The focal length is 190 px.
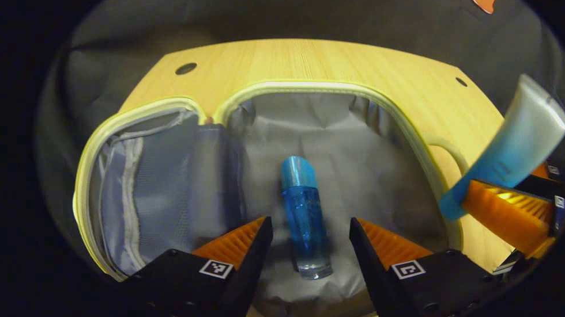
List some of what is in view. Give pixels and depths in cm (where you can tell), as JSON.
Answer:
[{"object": "tube", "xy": [511, 148]}, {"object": "bottle", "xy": [304, 217], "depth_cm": 15.3}, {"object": "handle", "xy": [450, 148]}, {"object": "table", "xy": [312, 62], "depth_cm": 35.7}, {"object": "mesh-pocket lid", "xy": [156, 180]}, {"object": "case", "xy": [341, 91], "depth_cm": 21.7}]

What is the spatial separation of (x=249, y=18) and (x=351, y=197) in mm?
491

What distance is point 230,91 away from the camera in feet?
1.01

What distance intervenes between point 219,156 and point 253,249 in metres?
0.10

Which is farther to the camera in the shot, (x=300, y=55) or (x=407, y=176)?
(x=300, y=55)

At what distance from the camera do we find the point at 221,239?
0.362ft

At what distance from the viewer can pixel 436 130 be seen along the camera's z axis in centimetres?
25.7

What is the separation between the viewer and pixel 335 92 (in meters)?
0.22

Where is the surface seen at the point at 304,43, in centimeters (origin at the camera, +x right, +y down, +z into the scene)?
(4.8, -35.2, 40.5)

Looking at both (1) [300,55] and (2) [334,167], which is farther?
(1) [300,55]

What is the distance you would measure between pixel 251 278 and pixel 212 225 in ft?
0.21

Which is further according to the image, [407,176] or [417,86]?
[417,86]

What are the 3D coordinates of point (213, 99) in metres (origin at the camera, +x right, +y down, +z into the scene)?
(-0.127, -0.115, 0.296)

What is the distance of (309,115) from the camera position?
0.818 ft

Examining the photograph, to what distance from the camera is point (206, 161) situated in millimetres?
157

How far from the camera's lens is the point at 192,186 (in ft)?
0.47

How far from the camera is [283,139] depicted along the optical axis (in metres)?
0.25

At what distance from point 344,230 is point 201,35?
0.58 meters
